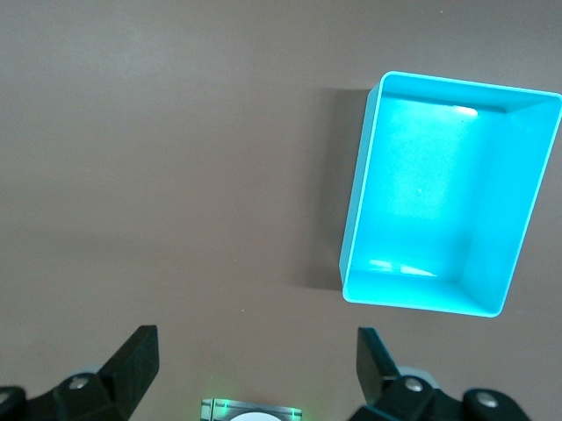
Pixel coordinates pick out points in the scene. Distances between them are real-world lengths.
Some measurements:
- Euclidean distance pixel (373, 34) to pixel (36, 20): 50.3 cm.
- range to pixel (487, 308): 49.8 cm.
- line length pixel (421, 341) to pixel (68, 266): 64.7 cm.
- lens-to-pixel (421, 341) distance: 62.2 cm.
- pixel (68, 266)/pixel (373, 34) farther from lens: Pixel (68, 266).
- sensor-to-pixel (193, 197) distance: 56.3 cm.
